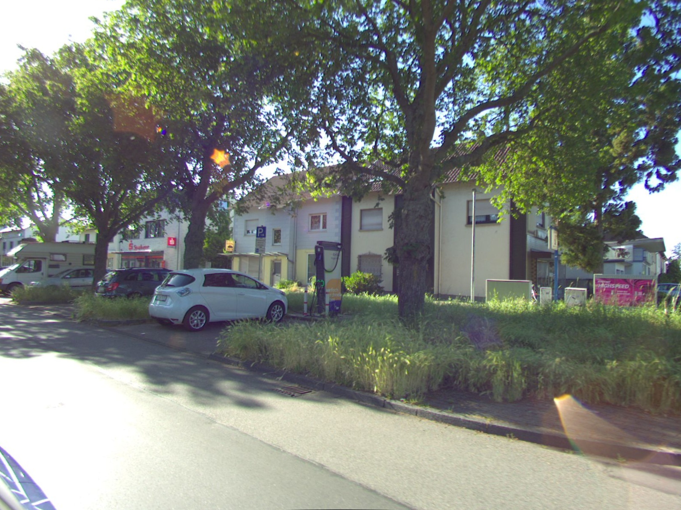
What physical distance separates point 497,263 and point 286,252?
15.3 m

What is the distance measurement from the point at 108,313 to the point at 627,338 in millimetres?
12238

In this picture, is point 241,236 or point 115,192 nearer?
point 115,192

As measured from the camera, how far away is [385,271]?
26.7 m

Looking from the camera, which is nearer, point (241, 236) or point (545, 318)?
point (545, 318)

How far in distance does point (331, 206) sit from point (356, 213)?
227cm

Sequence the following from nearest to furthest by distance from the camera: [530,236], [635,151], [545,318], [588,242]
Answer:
[545,318] < [635,151] < [588,242] < [530,236]

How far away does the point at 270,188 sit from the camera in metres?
17.2

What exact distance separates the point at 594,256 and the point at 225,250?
88.8 ft

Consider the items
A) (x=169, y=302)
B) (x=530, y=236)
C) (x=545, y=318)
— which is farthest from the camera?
(x=530, y=236)

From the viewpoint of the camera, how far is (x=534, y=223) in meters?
22.7

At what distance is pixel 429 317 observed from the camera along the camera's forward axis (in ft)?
26.3

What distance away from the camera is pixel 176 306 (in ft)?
34.1

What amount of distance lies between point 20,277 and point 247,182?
613 inches

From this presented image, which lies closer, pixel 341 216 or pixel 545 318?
pixel 545 318

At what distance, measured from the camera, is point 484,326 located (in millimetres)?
8331

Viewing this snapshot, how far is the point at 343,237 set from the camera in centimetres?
2877

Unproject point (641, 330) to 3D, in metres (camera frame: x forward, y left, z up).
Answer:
(7.87, -5.59, -1.37)

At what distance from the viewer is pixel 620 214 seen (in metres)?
17.1

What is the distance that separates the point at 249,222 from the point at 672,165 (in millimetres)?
28068

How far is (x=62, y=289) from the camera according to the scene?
19.1 metres

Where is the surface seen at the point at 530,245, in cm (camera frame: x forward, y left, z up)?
(2180, -977, 49)

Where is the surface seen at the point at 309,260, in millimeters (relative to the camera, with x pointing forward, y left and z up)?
(31038, 2277, -375)
